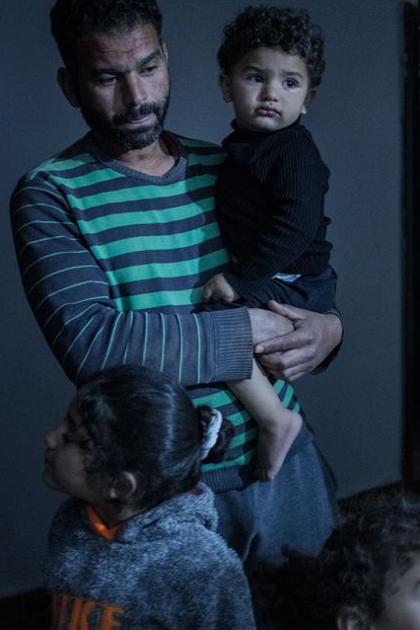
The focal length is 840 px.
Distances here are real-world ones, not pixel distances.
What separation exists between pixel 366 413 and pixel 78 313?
2685mm

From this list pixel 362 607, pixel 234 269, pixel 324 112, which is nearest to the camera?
pixel 362 607

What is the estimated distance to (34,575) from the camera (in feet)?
9.94

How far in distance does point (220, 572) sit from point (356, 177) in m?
2.57

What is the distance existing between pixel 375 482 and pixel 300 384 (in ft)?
2.32

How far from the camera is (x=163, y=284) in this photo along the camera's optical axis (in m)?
1.41

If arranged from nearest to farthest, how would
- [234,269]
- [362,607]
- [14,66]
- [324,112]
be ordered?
[362,607] < [234,269] < [14,66] < [324,112]

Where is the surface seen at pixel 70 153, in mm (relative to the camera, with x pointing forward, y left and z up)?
(1481, 249, 288)

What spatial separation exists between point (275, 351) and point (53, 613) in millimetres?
565

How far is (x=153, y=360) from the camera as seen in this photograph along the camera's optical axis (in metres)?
1.31

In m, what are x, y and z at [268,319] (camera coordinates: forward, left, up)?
(1.47, -0.10, -0.01)

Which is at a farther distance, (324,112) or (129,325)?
(324,112)

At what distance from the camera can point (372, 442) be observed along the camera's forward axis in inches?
151

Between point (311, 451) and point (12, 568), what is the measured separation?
5.82 feet

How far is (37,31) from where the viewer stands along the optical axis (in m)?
2.76

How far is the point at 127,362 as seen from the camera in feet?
4.26

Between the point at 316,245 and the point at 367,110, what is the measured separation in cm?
212

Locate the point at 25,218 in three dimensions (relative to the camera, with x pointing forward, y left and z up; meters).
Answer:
(1.37, 0.30, 0.16)

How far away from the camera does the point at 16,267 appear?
9.31ft

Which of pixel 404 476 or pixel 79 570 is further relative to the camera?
pixel 404 476

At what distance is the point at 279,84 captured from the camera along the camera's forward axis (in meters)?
1.60

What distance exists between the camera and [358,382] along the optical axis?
3735 mm
